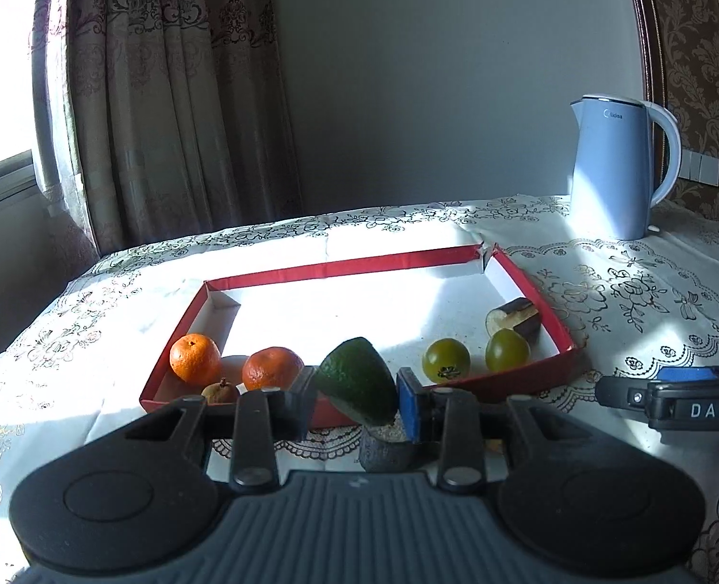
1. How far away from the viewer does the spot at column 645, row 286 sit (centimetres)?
approximately 32.4 centimetres
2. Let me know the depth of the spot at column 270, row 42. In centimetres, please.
approximately 105.2 centimetres
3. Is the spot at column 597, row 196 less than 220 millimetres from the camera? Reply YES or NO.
NO
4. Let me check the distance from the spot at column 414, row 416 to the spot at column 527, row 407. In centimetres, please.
approximately 3.4 centimetres
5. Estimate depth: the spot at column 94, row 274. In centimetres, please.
approximately 51.5 centimetres
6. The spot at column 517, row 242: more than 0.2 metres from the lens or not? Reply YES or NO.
YES
